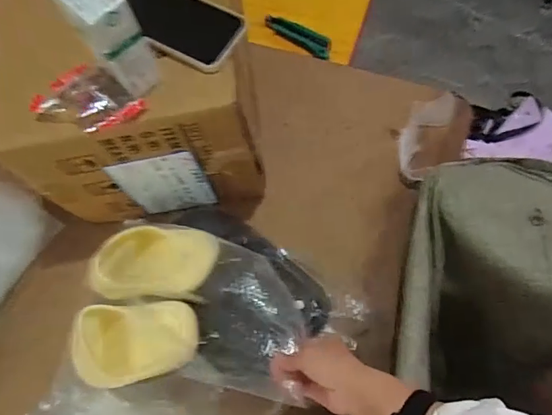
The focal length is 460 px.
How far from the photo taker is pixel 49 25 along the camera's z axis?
0.597 metres

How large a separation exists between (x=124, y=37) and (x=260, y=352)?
354 millimetres

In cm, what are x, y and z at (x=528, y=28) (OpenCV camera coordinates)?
(83.6, -58.3, 148.9)

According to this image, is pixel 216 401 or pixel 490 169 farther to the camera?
pixel 490 169

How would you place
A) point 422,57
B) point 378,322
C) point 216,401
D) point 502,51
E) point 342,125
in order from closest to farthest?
point 216,401 < point 378,322 < point 342,125 < point 502,51 < point 422,57

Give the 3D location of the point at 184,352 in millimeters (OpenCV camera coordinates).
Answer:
(-102, 168, 519)

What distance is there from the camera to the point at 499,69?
4.816 ft

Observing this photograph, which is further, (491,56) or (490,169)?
(491,56)

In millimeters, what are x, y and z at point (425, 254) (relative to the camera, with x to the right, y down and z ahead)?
(208, 67, 611)

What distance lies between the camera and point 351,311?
61.7 centimetres

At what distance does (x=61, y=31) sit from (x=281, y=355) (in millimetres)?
476

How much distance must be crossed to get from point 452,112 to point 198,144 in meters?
0.422

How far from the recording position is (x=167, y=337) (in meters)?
0.524

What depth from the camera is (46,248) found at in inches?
28.13

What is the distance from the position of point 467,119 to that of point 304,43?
31.0cm

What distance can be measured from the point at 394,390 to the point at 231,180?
376 millimetres

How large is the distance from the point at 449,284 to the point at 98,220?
0.534 meters

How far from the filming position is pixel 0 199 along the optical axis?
732mm

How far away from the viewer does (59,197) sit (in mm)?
634

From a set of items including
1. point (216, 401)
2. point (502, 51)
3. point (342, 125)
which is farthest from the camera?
point (502, 51)

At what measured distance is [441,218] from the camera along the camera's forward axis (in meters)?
0.632

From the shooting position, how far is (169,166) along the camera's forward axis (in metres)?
0.610

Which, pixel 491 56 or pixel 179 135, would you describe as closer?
pixel 179 135
